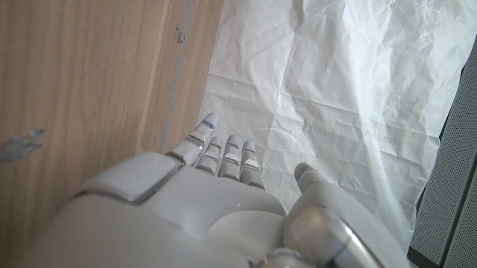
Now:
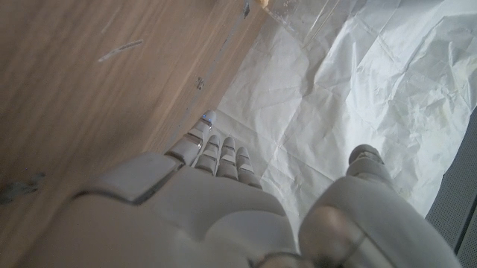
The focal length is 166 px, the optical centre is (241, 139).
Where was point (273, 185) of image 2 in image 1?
[284, 133]
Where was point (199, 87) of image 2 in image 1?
[180, 40]
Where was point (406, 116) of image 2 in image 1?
[413, 16]
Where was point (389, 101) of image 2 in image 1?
[391, 5]
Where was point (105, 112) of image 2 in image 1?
[81, 59]
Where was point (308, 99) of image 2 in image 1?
[300, 32]
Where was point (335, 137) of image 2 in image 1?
[338, 63]
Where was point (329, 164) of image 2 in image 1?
[337, 94]
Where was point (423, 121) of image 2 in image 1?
[433, 16]
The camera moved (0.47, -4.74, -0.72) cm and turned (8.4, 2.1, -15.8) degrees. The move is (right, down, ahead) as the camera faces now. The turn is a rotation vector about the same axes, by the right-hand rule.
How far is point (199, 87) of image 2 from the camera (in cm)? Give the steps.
Same point in image 1: (180, 40)
Lens distortion: small, but non-square pixels can throw off triangulation
Depth: about 31.0 cm
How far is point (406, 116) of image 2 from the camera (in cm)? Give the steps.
Same point in image 1: (413, 16)
Lens distortion: small, but non-square pixels can throw off triangulation
Depth: about 61.3 cm
